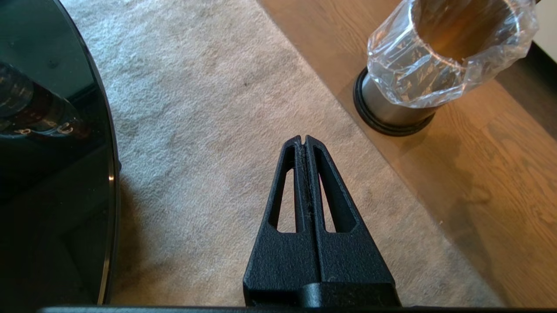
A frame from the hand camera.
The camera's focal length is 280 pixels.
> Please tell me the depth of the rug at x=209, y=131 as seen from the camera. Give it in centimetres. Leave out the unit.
75.3
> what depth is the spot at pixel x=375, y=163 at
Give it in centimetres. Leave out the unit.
74.4
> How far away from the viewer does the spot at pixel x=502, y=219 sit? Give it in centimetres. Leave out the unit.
72.0
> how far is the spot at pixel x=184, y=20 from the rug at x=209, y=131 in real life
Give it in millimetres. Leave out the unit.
359
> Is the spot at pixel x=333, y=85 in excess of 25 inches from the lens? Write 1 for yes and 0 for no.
1
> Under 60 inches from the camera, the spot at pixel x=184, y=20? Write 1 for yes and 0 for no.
1
